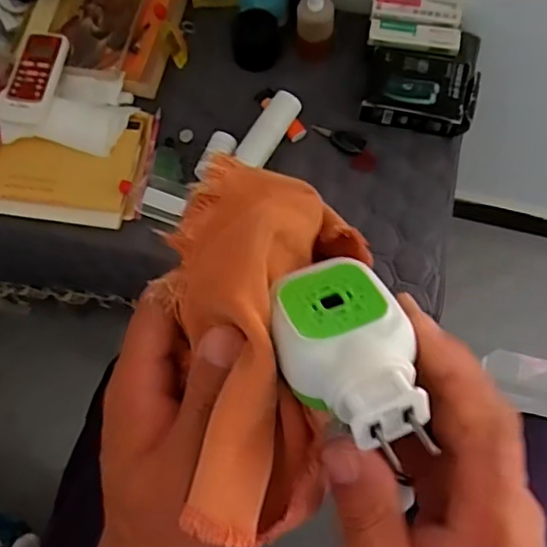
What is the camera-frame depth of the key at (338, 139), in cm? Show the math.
Opposite edges: (311, 128), (366, 144)
True size across the view ≈ 7.2 cm
Size in pixels = √((366 - 311)² + (144 - 128)²) = 57 px
Focal length ≈ 580 px
Distance = focal length · true size / size in pixels = 580 · 7.2 / 57 = 73.3 cm
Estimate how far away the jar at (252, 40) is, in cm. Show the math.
Opposite edges: (255, 8), (255, 72)
True size across the view ≈ 8.4 cm
Size in pixels = 72 - 8 = 64 px
Distance = focal length · true size / size in pixels = 580 · 8.4 / 64 = 76.1 cm
